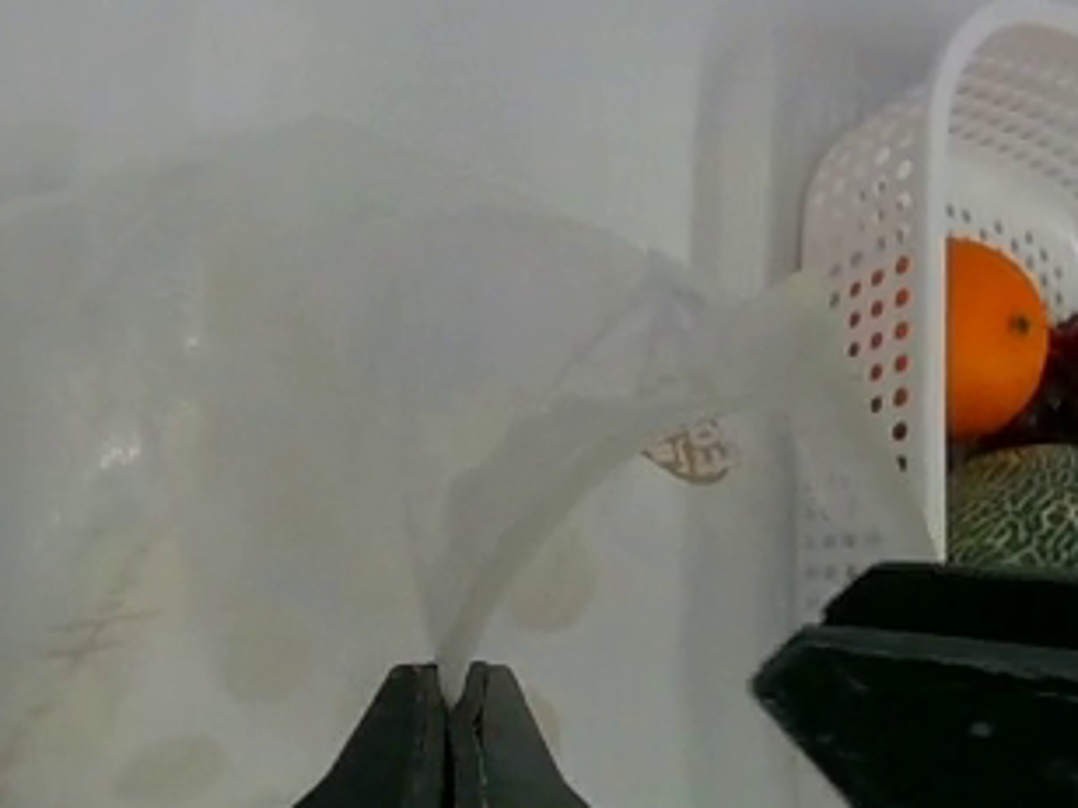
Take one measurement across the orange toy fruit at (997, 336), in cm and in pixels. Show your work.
Real span ≈ 6.3 cm
Opposite edges: (997, 253), (997, 428)
Span in pixels = 428 - 253 = 175 px
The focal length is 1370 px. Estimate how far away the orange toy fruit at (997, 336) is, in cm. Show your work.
Depth = focal length × real span / span in pixels = 1370 × 6.3 / 175 = 49.3 cm
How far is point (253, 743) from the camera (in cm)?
39.6
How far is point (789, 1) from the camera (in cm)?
54.7
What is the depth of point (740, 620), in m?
0.501
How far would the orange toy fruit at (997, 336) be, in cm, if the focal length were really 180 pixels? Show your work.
Depth = focal length × real span / span in pixels = 180 × 6.3 / 175 = 6.5 cm
